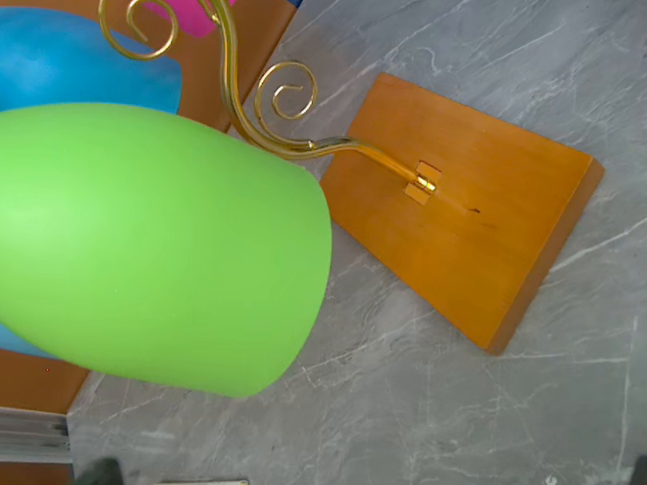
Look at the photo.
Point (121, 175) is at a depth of 14.6 centimetres.
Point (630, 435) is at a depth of 25.7 centimetres.
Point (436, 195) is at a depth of 36.0 centimetres.
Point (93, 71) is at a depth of 29.0 centimetres.
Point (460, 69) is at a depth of 40.5 centimetres.
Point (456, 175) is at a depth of 35.3 centimetres.
